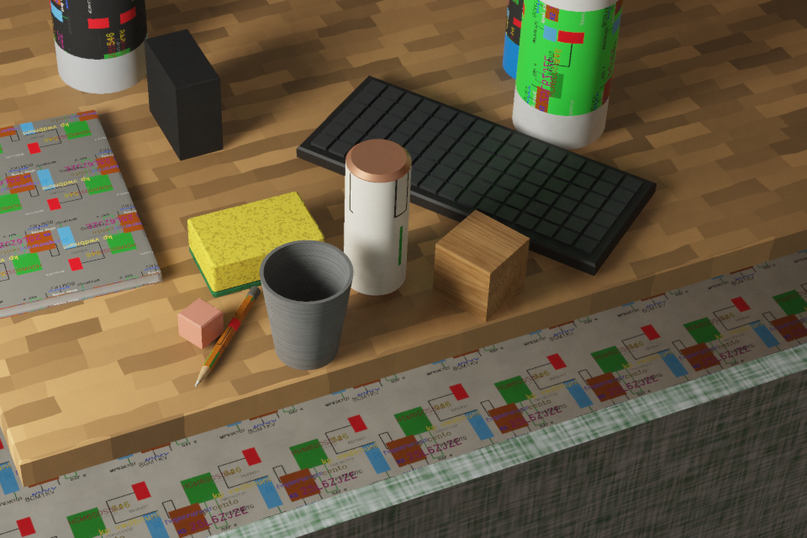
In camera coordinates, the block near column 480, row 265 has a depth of 1.4m.
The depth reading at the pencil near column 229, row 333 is 1.4m.
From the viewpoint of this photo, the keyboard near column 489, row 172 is 1.6m away.
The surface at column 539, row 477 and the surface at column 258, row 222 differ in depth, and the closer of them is the surface at column 539, row 477.
